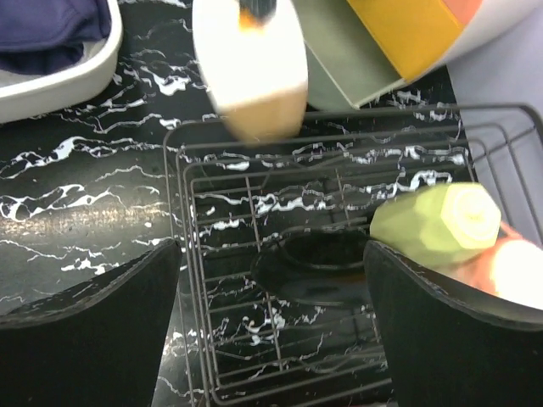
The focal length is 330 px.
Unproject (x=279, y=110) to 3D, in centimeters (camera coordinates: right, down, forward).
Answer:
(0.3, -5.7, 19.6)

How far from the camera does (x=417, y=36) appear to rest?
0.322m

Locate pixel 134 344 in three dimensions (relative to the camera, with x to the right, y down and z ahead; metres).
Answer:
(-0.043, 0.042, 0.101)

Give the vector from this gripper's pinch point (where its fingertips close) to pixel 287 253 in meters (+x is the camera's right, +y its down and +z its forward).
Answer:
(0.013, 0.022, 0.148)

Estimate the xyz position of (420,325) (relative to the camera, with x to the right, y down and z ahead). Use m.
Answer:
(0.041, 0.033, 0.093)

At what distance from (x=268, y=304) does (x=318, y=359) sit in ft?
0.282

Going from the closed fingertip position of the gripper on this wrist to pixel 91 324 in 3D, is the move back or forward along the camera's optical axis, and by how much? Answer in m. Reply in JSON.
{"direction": "back", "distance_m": 0.071}

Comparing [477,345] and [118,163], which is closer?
[477,345]

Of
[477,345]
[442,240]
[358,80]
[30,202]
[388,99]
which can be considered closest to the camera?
[477,345]

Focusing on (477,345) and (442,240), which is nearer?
(477,345)

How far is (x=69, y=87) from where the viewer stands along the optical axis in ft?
1.046

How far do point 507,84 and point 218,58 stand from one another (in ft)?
1.344

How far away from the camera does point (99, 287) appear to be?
9.2 centimetres

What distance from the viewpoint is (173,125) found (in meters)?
0.390

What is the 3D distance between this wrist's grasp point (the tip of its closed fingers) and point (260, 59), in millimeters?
103

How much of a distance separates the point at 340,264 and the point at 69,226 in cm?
27.3

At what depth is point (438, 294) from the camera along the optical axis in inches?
3.36

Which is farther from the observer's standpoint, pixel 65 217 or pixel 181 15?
pixel 181 15

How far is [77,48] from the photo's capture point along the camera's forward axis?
1.031 ft

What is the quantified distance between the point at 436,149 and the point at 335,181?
0.167m

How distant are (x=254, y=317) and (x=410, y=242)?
0.582 ft

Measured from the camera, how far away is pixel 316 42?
0.423 metres

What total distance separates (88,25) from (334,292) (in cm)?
32.2

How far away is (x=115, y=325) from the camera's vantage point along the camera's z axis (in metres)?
0.090

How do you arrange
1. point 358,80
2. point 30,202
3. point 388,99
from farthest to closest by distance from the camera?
1. point 388,99
2. point 358,80
3. point 30,202

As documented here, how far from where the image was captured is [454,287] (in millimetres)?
90

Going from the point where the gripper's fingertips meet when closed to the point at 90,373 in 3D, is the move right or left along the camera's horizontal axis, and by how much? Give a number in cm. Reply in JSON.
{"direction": "left", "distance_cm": 4.2}
